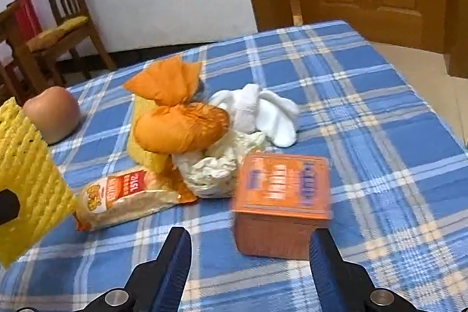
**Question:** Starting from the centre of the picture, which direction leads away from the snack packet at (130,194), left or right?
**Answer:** right

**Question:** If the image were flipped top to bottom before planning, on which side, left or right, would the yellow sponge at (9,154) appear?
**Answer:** left

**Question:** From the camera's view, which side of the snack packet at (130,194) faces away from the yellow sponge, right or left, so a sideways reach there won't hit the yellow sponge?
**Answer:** right

